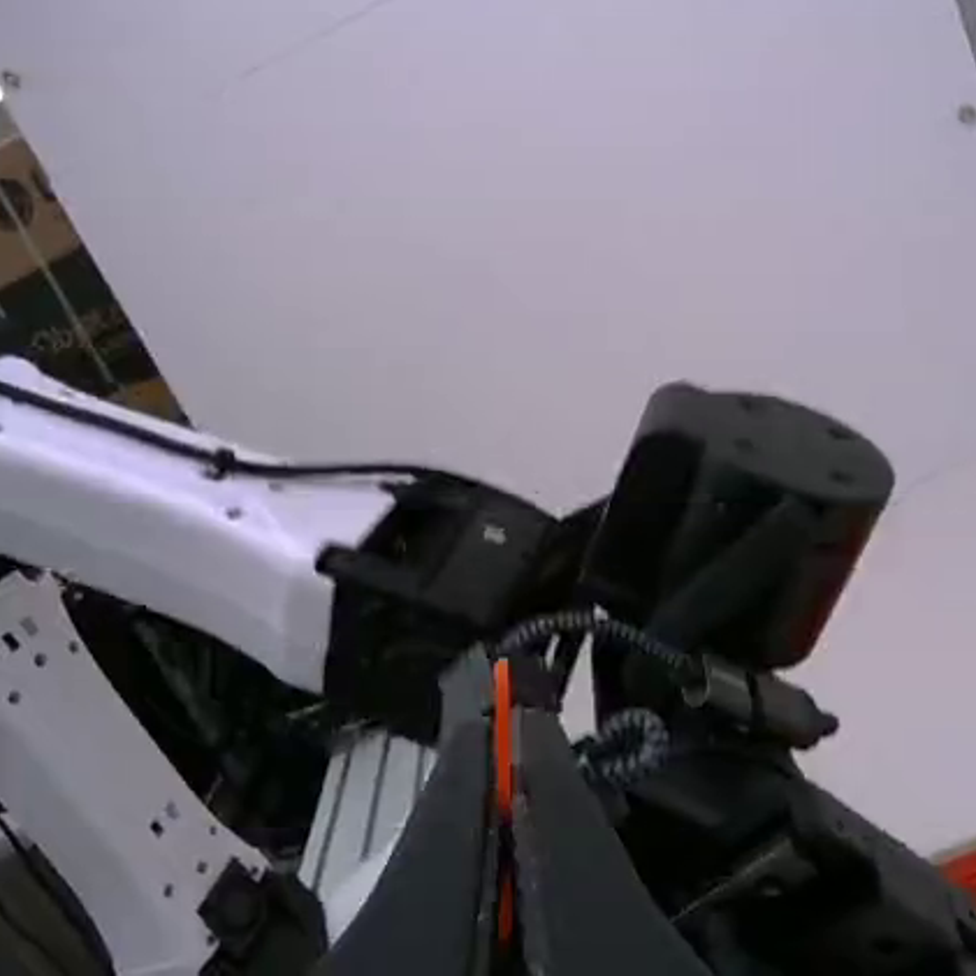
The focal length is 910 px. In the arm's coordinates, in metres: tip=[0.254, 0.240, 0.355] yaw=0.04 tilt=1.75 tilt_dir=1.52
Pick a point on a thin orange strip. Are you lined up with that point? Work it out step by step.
Thin orange strip: pixel (504, 733)
Where the gripper would land if lowered vertically: below the image
Offset right in the image ≈ 0.003 m
Offset up in the image ≈ -0.007 m (measured parallel to the ground, though from here the point appears above the landing spot)
Image right, in the arm's axes = (cos(yaw), sin(yaw)) = (cos(0.04), sin(0.04)) = (0.999, 0.040)
Image up, in the arm's axes = (-sin(yaw), cos(yaw)) = (-0.040, 0.999)
Move = offset right × image right + offset up × image up = 0.003 × (0.999, 0.040) + (-0.007) × (-0.040, 0.999) = (0.003, -0.007) m
Goal = tip + move = (0.254, 0.240) + (0.003, -0.007) = (0.257, 0.233) m
Distance to move = √(0.003² + (-0.007)²) = 0.008 m
Lined up (within 0.02 m)? 0.008 < 0.02, so yes
